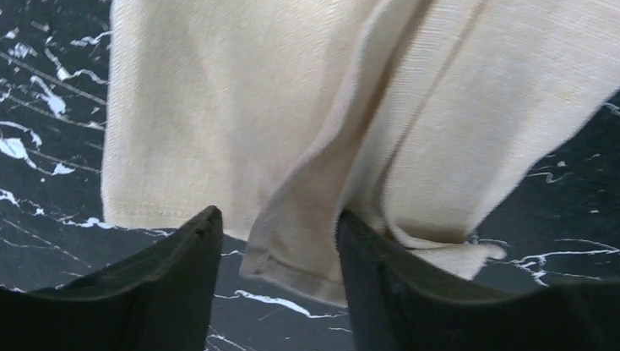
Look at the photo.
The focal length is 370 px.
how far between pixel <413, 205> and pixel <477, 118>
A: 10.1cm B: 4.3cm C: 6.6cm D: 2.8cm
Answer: B
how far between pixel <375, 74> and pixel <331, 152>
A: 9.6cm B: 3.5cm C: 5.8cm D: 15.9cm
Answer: B
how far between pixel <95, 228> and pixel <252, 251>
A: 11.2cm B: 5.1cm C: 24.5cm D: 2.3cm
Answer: A
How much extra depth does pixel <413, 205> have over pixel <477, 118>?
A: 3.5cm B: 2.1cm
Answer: B
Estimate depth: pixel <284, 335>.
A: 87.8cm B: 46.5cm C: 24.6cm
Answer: C
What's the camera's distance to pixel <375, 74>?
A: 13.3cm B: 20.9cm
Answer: A
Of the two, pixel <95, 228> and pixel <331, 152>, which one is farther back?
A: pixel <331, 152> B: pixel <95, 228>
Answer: B
